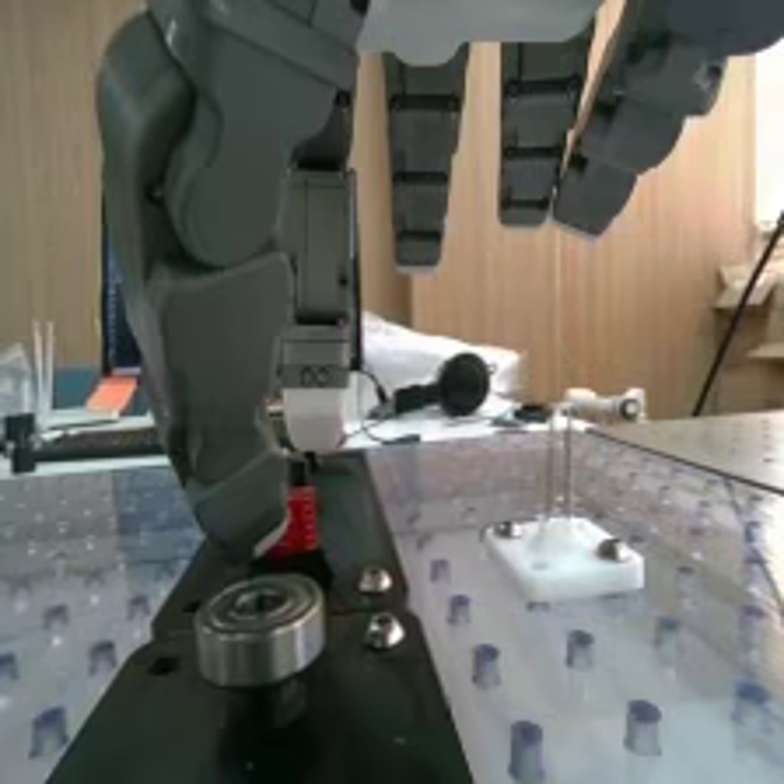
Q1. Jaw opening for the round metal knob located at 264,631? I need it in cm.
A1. Looks like 2.3 cm.

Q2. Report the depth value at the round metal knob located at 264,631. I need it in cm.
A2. Depth: 8.3 cm.

